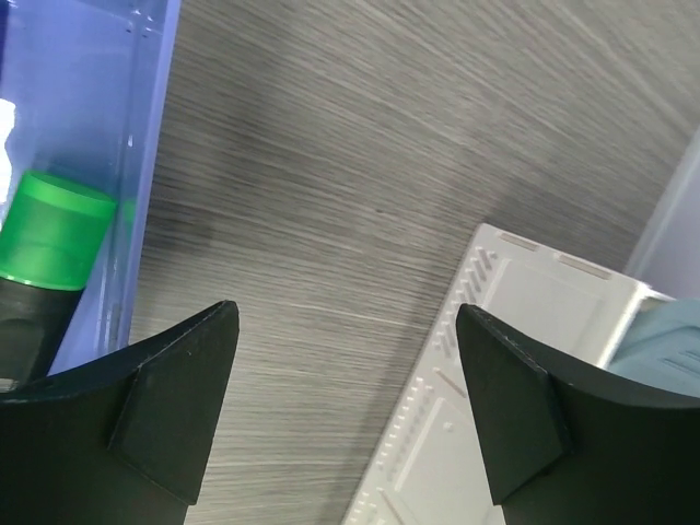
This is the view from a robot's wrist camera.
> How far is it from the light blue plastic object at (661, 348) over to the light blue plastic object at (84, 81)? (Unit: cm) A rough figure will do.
22 cm
